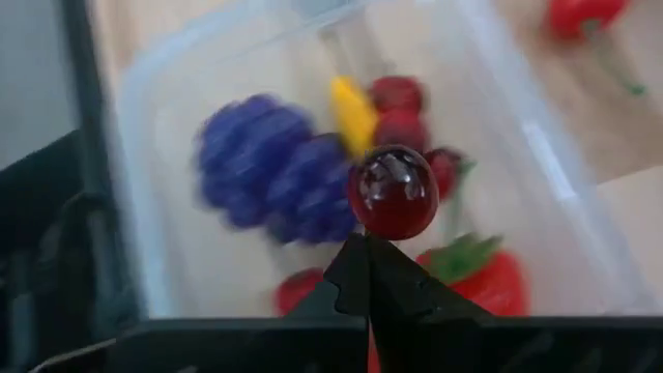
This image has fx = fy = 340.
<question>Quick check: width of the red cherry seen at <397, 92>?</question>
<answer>about 20 mm</answer>
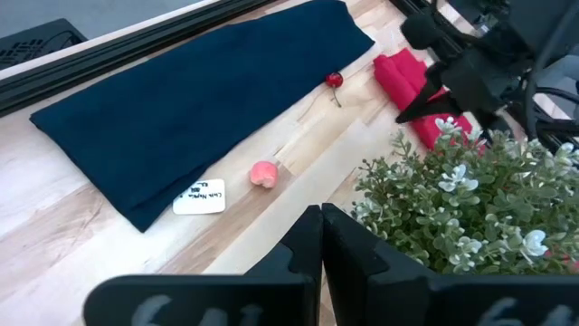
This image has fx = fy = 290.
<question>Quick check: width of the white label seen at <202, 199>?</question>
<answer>about 45 mm</answer>
